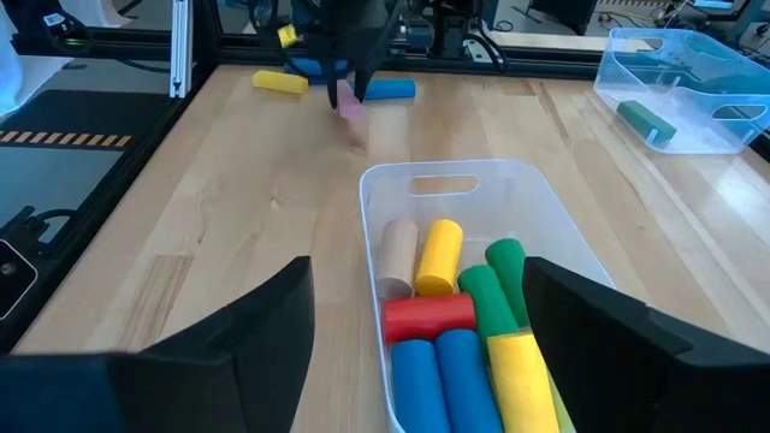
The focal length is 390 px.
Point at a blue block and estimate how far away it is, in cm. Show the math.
Pixel: (472, 408)
Opposite edges: (444, 389), (487, 378)
Span in pixels = √((487 − 444)² + (389 − 378)²) = 44 px
Real span ≈ 2.6 cm
Distance = focal length × real span ÷ span in pixels = 390 × 2.6 ÷ 44 = 23.0 cm
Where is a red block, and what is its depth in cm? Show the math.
Pixel: (418, 318)
Opposite edges: (426, 297), (430, 339)
Span in pixels = √((430 − 426)² + (339 − 297)²) = 42 px
Real span ≈ 2.8 cm
Distance = focal length × real span ÷ span in pixels = 390 × 2.8 ÷ 42 = 26.0 cm
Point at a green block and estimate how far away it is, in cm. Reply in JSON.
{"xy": [645, 122], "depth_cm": 47.6}
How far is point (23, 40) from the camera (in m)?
0.56
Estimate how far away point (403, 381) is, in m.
0.23
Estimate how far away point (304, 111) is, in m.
0.50
